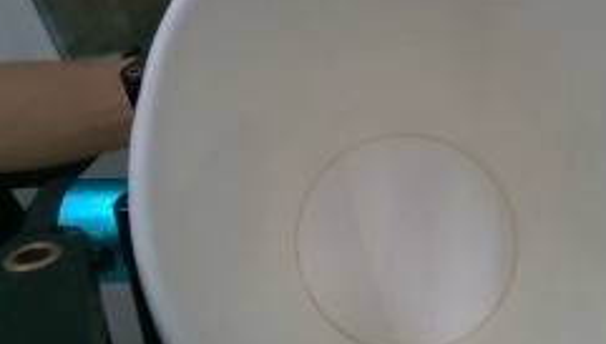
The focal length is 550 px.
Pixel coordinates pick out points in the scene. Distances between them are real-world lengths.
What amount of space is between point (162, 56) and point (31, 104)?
38.0cm

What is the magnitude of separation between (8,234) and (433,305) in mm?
558

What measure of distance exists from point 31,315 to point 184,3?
4.1 centimetres

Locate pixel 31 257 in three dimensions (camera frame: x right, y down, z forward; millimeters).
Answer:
(-34, 11, 74)

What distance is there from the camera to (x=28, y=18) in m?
2.410

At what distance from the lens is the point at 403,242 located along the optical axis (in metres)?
0.112

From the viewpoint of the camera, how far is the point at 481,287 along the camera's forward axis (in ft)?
0.345

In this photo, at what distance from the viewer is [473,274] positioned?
4.20 inches

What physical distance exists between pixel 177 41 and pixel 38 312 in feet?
0.118

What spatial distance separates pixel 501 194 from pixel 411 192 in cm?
1.8

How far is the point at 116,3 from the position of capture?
8.210 feet

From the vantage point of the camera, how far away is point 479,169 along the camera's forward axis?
0.108 m

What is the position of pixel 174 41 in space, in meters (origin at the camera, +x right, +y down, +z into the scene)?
(-0.016, -0.017, 0.073)

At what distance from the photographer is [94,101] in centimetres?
40.4

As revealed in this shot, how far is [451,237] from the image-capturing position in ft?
0.362

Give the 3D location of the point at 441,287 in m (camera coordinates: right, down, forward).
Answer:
(0.028, 0.023, 0.107)

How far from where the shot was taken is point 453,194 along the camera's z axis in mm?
111
